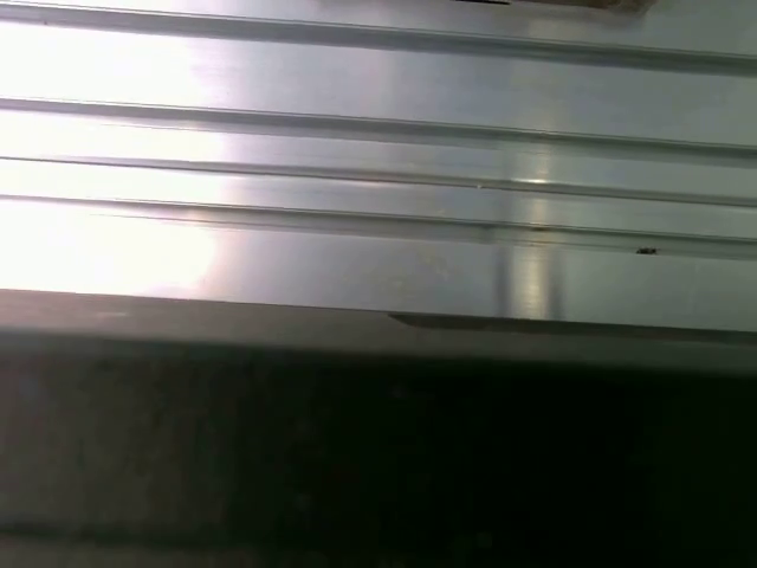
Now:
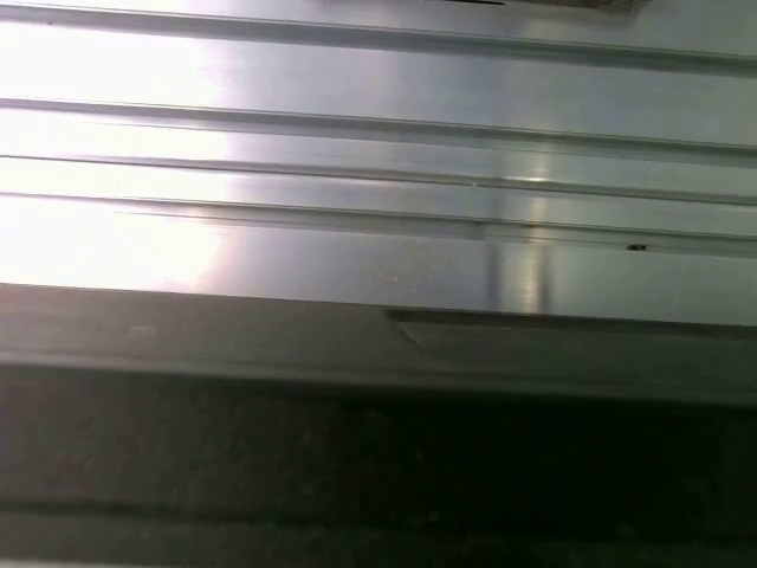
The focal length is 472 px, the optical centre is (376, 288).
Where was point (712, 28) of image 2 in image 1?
[719, 28]
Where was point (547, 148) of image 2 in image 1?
[552, 149]
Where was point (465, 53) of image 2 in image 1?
[468, 53]
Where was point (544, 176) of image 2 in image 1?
[550, 178]
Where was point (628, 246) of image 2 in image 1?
[638, 250]
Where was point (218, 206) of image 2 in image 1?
[215, 209]
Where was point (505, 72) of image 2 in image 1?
[510, 72]
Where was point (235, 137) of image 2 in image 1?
[233, 138]
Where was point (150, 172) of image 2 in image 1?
[146, 174]
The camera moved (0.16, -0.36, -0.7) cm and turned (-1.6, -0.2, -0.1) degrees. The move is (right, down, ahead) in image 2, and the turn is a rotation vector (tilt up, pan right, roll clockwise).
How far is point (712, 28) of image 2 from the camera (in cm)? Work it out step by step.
In image 1: (719, 28)
Lens distortion: small
Corrected for the turn = (719, 28) rotated by (1.6, 0.2, 0.1) degrees = (728, 10)
Disparity in y = 10 − 28 = -18 px
Pixels from centre = 10 − 288 = -278 px
Depth = (focal length × move down − pixels from centre × move ahead) / disparity = (472 × (-0.36) − (-278) × (-0.7)) / (-18) = (-169.92 − 194.6) / (-18) = -364.52 / (-18) = 20.3 cm
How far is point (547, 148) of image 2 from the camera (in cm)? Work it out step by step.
In image 1: (552, 149)
Lens distortion: small
Corrected for the turn = (552, 149) rotated by (1.6, 0.2, 0.1) degrees = (556, 135)
Disparity in y = 135 − 148 = -13 px
Pixels from centre = 135 − 288 = -153 px
Depth = (focal length × move down − pixels from centre × move ahead) / disparity = (472 × (-0.36) − (-153) × (-0.7)) / (-13) = (-169.92 − 107.1) / (-13) = -277.02 / (-13) = 21.3 cm
